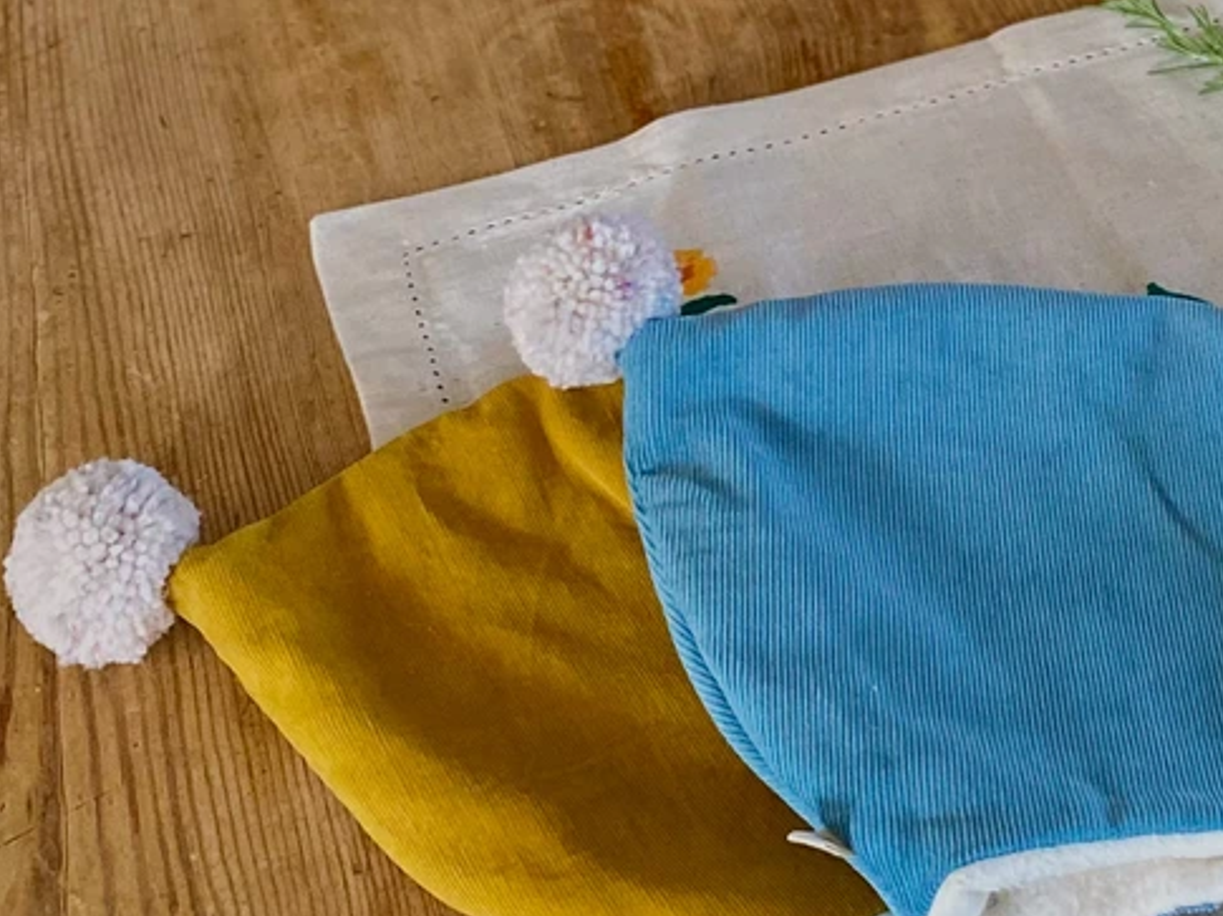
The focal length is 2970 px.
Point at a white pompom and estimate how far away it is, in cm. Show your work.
Position in the image: (99, 561)
Endpoints: (61, 664), (137, 460)
Size in the image = √((137 − 61)² + (664 − 460)²) = 218 px
Physical size ≈ 5.6 cm
Depth = focal length × physical size ÷ size in the image = 2970 × 5.6 ÷ 218 = 76.3 cm
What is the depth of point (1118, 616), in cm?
71.0
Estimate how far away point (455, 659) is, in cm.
74.1
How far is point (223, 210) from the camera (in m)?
0.87
